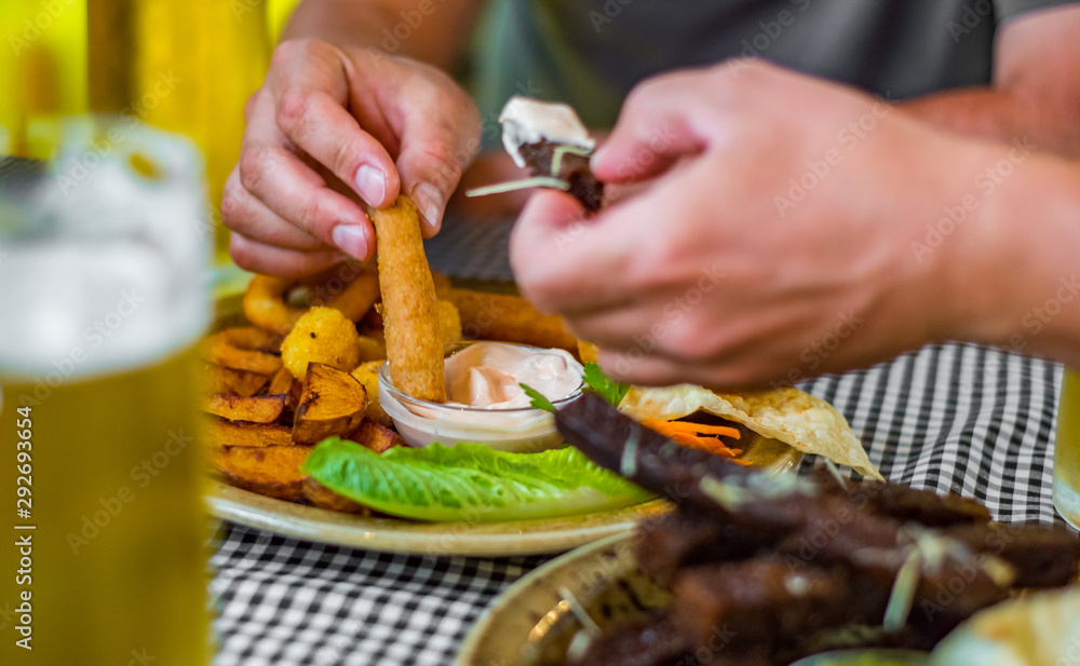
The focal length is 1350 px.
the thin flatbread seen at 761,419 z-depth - 23.6 inches
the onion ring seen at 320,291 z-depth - 28.5 inches
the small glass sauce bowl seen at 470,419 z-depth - 22.6 inches
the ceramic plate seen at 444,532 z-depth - 20.2 inches
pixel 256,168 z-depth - 27.5 inches
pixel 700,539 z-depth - 16.7 inches
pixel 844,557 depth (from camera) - 16.2 inches
